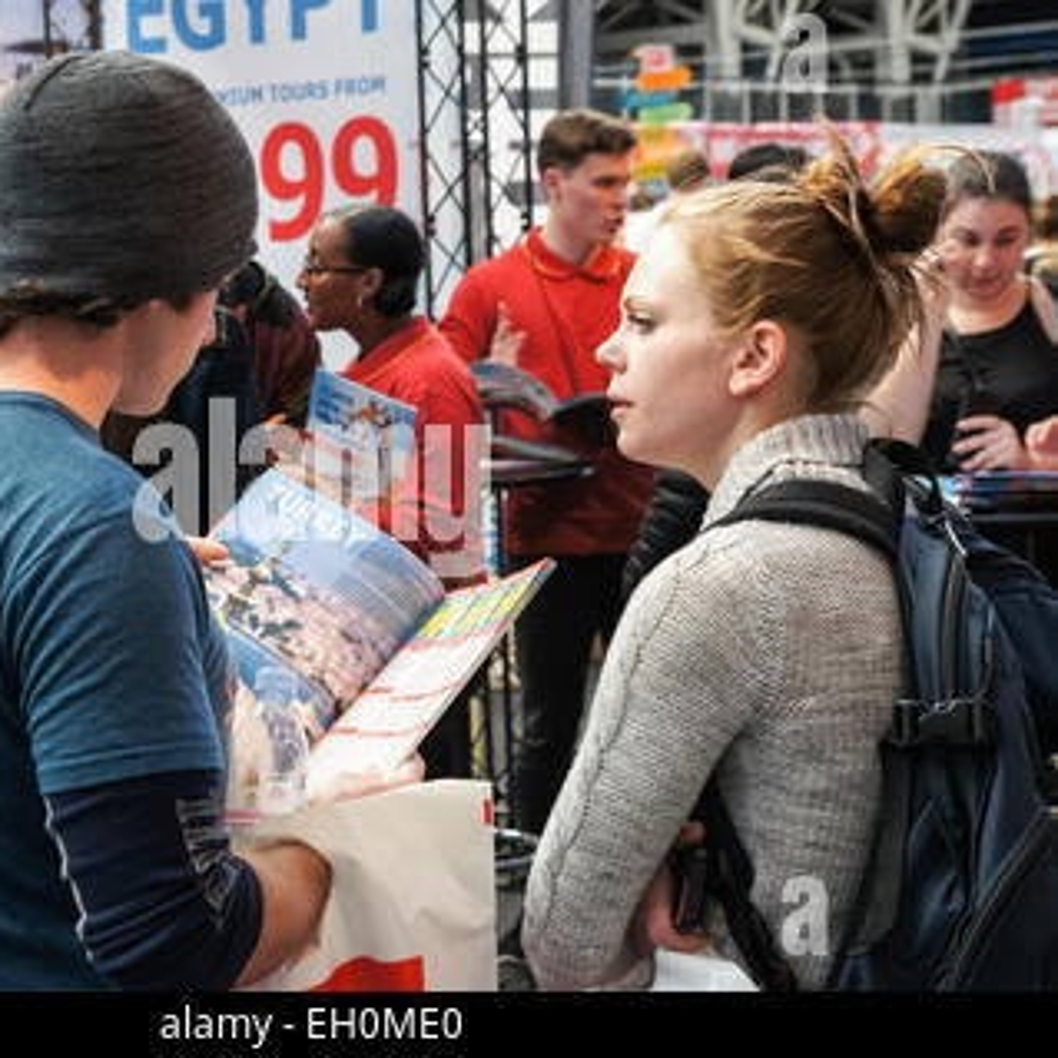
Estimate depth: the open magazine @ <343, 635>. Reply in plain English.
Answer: I'd estimate 2.26 meters.
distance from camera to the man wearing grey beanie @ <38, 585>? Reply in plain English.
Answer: Maybe 1.87 meters.
